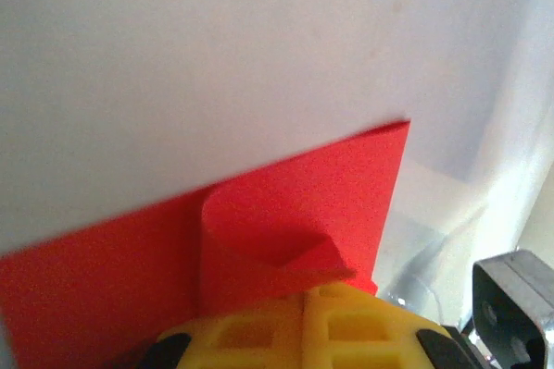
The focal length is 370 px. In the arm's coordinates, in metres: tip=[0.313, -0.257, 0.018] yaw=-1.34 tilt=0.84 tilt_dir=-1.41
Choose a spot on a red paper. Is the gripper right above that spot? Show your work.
Red paper: at (87, 296)
Spot straight below the gripper: (296, 288)
Offset right in the image ≈ -0.043 m
Offset up in the image ≈ 0.036 m (measured in the arm's xy plane; from this camera angle, the point appears below the landing spot)
Image right, in the arm's axes = (cos(yaw), sin(yaw)) = (cos(-1.34), sin(-1.34)) = (0.229, -0.973)
Image up, in the arm's axes = (-sin(yaw), cos(yaw)) = (0.973, 0.229)
Move = offset right × image right + offset up × image up = -0.043 × (0.229, -0.973) + 0.036 × (0.973, 0.229) = (0.025, 0.050) m
New position = tip + move = (0.313, -0.257) + (0.025, 0.050) = (0.338, -0.207) m
Length of the move = √(0.025² + 0.050²) = 0.056 m
Lined up (within 0.02 m)? 0.056 ≥ 0.02, so no
